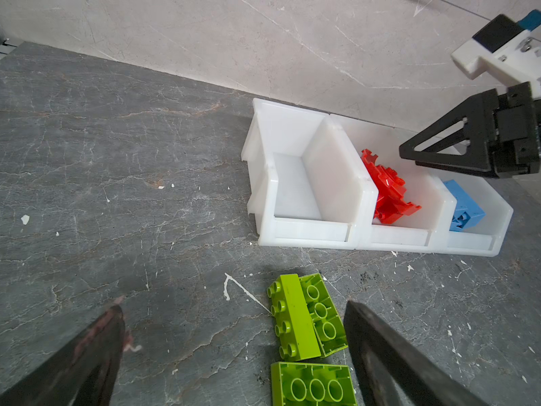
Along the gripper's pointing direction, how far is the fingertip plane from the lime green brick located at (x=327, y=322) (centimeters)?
7.6 centimeters

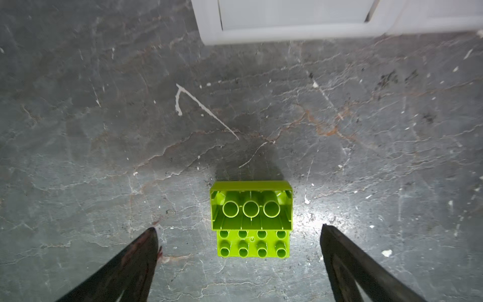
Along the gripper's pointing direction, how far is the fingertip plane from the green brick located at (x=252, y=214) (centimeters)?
3.3 centimeters

